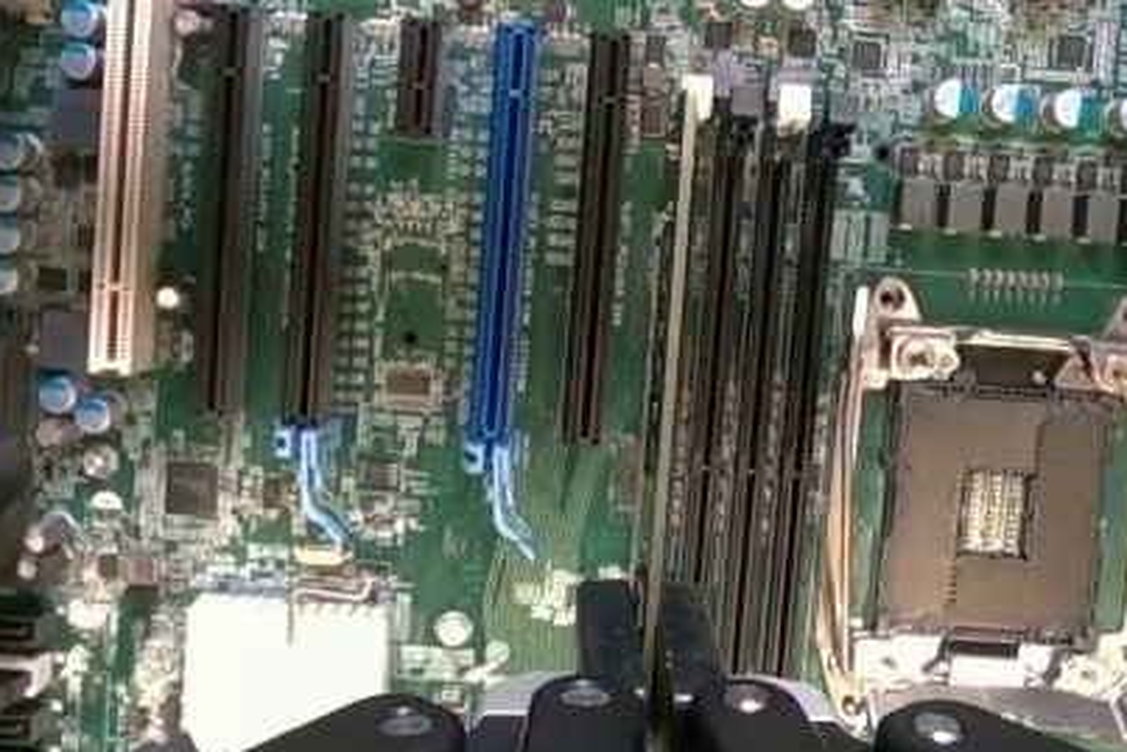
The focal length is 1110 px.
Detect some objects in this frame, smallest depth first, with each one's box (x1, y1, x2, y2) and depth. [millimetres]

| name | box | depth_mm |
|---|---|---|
| black expansion slot | [193, 6, 266, 417] | 232 |
| black expansion slot | [394, 17, 447, 140] | 234 |
| black memory slot | [282, 14, 355, 425] | 234 |
| black expansion slot | [562, 31, 632, 444] | 236 |
| blue expansion slot | [464, 22, 540, 556] | 239 |
| black memory slot | [761, 126, 850, 677] | 241 |
| black memory slot | [682, 117, 752, 607] | 245 |
| black memory slot | [716, 129, 797, 671] | 245 |

